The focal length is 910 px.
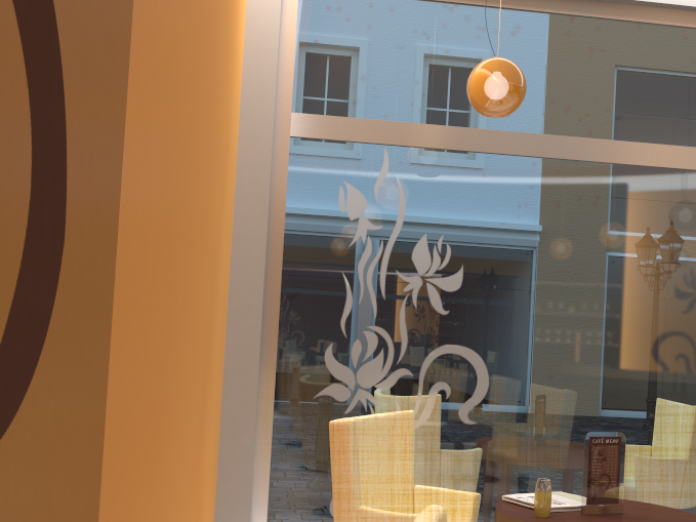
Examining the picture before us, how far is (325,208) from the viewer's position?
5.42 metres

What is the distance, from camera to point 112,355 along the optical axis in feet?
4.13

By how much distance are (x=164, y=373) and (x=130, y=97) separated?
824 millimetres

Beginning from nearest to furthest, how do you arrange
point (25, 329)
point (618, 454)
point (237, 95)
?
point (25, 329), point (618, 454), point (237, 95)

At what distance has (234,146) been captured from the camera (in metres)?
4.87

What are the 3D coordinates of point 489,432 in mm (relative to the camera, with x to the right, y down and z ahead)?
(852, 1031, 5411)

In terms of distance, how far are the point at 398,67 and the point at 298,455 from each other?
7.85ft

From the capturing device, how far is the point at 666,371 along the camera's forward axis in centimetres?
554

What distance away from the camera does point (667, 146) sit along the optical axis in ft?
18.5

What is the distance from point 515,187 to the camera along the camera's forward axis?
5537 mm

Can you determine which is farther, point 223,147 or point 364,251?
point 364,251

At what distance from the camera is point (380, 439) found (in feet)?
13.6

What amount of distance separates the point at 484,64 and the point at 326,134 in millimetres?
1243

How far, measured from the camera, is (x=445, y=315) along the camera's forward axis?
544 cm

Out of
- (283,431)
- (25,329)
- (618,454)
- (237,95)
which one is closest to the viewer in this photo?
(25,329)

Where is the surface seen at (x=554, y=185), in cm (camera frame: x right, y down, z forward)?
(127, -47, 556)

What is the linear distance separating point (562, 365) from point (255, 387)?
186 centimetres

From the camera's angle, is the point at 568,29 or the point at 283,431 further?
the point at 568,29

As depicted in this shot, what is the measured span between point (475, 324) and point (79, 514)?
451cm

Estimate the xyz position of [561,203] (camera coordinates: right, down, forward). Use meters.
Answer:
(1.31, -0.35, 5.56)

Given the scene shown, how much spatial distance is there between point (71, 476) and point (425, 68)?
4.80 metres

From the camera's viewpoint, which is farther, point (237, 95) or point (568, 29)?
point (568, 29)

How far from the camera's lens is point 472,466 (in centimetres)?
539
